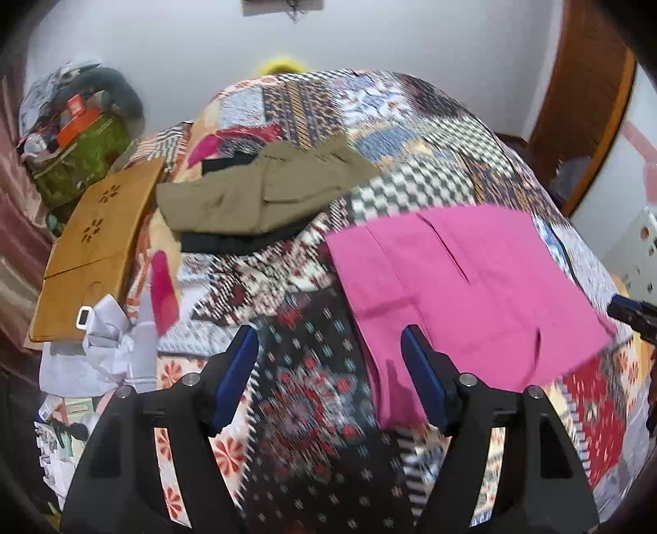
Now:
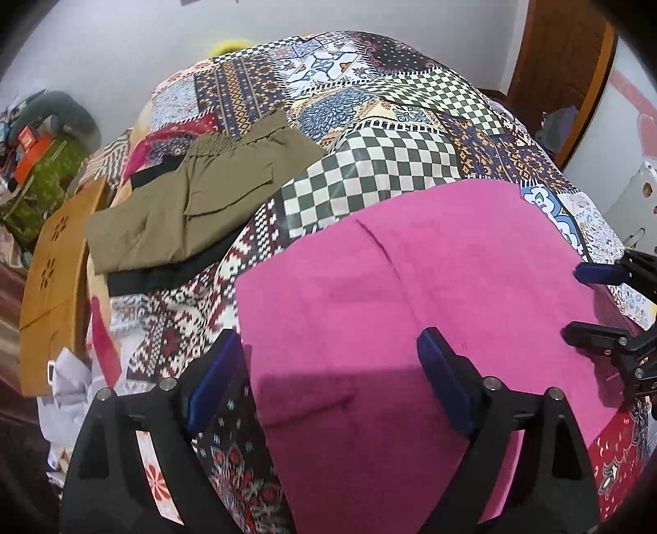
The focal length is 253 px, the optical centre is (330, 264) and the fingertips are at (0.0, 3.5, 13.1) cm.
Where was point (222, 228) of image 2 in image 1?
[295, 215]
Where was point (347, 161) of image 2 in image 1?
[399, 181]
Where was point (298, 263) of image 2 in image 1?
[378, 234]
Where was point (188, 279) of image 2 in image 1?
[260, 248]
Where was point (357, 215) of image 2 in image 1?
[417, 212]
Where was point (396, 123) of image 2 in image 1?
[433, 159]
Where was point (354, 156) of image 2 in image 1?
[404, 179]
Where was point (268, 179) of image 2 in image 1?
[335, 185]
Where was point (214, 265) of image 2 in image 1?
[287, 239]
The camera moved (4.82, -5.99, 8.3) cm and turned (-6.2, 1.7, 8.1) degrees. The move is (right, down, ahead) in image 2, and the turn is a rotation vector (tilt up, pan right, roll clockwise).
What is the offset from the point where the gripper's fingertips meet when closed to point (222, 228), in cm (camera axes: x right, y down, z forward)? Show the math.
Match in image 1: (295, 215)
Lens distortion: too large to triangulate
Estimated depth ≈ 25.4 cm
Right of the camera ≈ -11.6 cm
Down from the camera ≈ -3.9 cm
From the fingertips = (right, down, depth) - fingertips = (-11.6, -3.9, 25.4) - (0.0, 3.5, 13.1) = (-11.6, -7.4, 12.3) cm
Would closing now pinch that exact spot? no
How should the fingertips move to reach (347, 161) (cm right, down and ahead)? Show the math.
Match in image 1: (399, 181)
Lens distortion: too large to triangulate
Estimated depth ≈ 21.7 cm
Right of the camera ≈ 1.5 cm
Down from the camera ≈ -9.3 cm
From the fingertips = (right, down, depth) - fingertips = (1.5, -9.3, 21.7) - (0.0, 3.5, 13.1) = (1.5, -12.8, 8.6) cm
Would closing now pinch that exact spot? no
